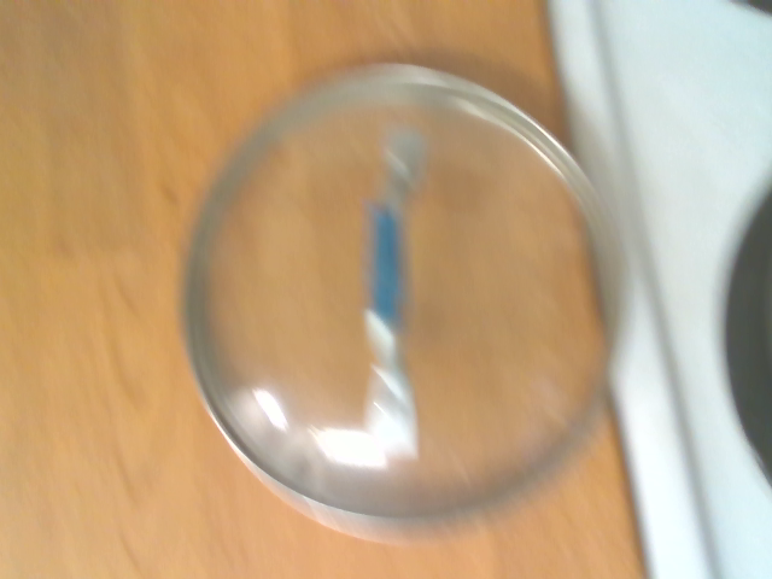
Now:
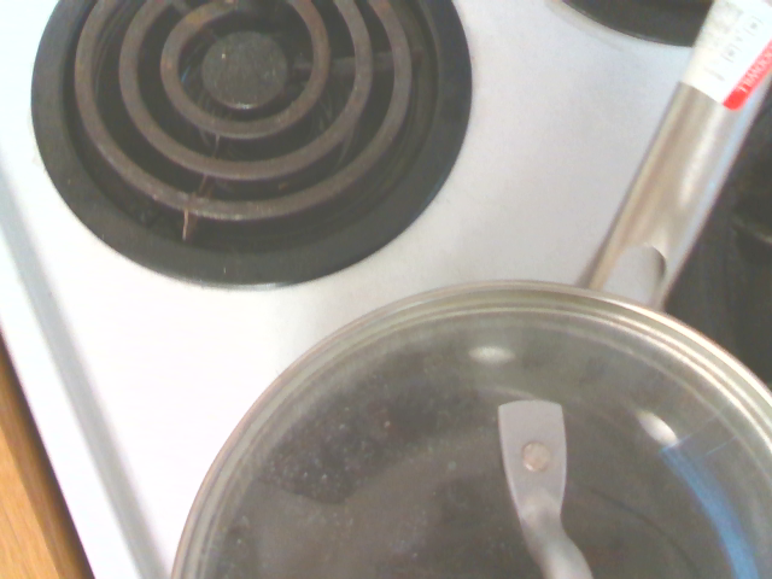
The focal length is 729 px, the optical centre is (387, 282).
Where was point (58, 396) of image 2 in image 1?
[598, 67]
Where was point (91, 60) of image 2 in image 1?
out of view
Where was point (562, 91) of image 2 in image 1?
out of view
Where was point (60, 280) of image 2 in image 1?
out of view
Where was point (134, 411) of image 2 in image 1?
[658, 106]
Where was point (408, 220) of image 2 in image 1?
out of view
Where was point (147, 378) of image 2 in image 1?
[678, 80]
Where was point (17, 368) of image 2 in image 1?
[567, 31]
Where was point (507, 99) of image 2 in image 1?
out of view
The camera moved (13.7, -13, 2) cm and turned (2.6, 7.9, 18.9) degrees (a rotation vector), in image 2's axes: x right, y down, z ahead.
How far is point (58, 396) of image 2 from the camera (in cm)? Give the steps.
Same point in image 1: (598, 67)
Lens distortion: small
Corrected for the turn = (598, 67) rotated by (-2.6, -7.9, -18.9) degrees = (420, 68)
Parallax in x = 420 - 58 = 362 px
Pixels from centre = 420 - 387 = 33 px
Depth = (focal length · move right - pixels from centre · move ahead) / parallax = (729 · 13.7 - 33 · 2) / 362 = (9987.3 - 66) / 362 = 9921.3 / 362 = 27.4 cm
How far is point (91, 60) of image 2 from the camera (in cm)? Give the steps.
Same point in image 1: out of view, so can't triangulate
Estimated depth ≈ 30.2 cm
